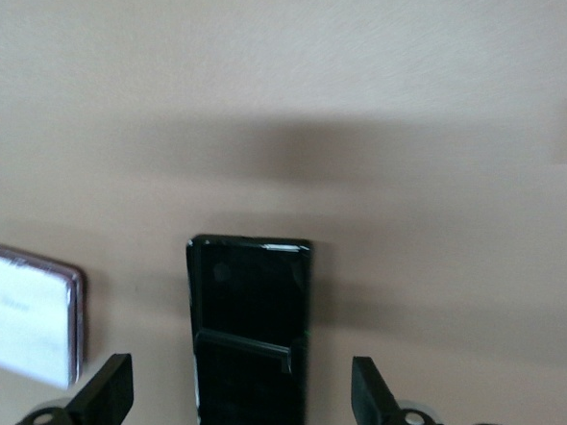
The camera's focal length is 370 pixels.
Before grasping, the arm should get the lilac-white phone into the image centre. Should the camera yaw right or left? left
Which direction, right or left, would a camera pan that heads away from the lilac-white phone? right
